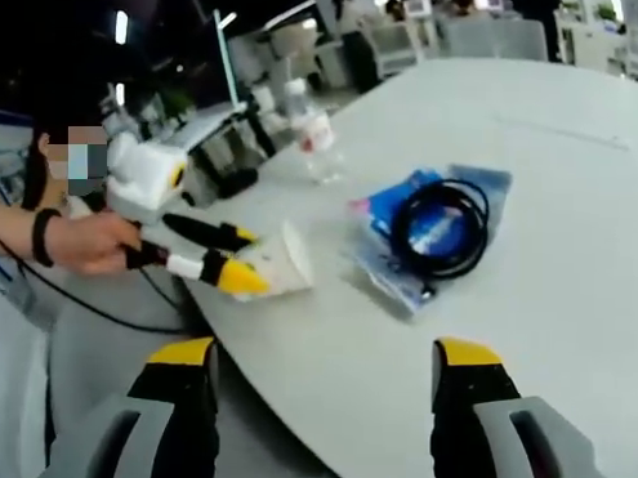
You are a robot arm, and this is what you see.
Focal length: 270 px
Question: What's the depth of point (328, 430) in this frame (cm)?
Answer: 17.9 centimetres

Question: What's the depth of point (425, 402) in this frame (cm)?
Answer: 17.0 centimetres

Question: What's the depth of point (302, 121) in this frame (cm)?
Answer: 37.4 centimetres

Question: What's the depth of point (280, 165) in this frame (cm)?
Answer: 57.7 centimetres

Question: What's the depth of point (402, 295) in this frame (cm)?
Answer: 23.1 centimetres

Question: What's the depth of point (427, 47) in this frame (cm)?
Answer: 215.1 centimetres

